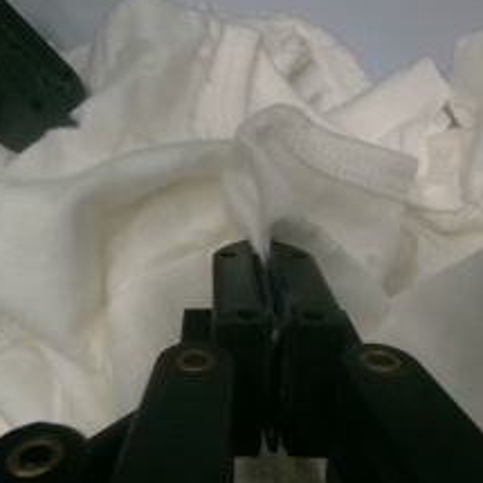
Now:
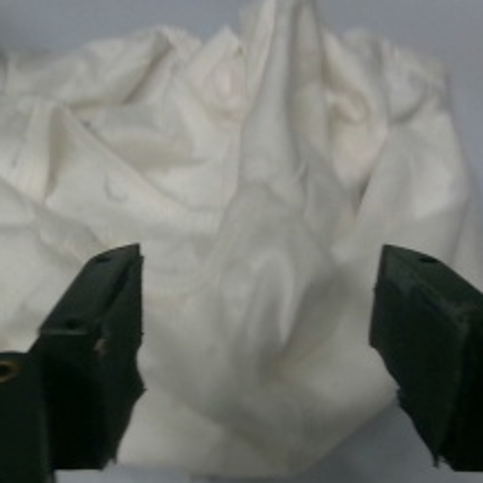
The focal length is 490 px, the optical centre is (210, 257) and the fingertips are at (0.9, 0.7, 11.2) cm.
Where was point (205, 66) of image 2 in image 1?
[386, 118]
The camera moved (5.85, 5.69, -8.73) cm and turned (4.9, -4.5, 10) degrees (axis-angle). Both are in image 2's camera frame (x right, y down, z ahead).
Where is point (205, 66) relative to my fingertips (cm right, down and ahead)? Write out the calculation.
Same point in image 1: (386, 118)
Lens distortion: small
Without the rotation = (386, 118) rotated by (-4.9, 4.5, -10) degrees = (402, 127)
Parallax in x = 402 - 205 = 197 px
Pixels from centre = 402 - 210 = 192 px
Depth = (focal length * move right - pixels from centre * move ahead) / parallax = (490 * 5.85 - 192 * (-8.73)) / 197 = (2866.5 - (-1676.16)) / 197 = 4542.66 / 197 = 23.1 cm
Right of the camera = (x - centre x) * depth / focal length = (205 - 210) * 23.1 / 490 = -0.2 cm
Down from the camera = (y - centre y) * depth / focal length = (66 - 257) * 23.1 / 490 = -9.0 cm
Offset = (right, down, depth) - fingertips = (-0.2, -9.0, 23.1) - (0.9, 0.7, 11.2) = (-1.1, -9.7, 11.9) cm
Would closing now pinch that exact spot? no
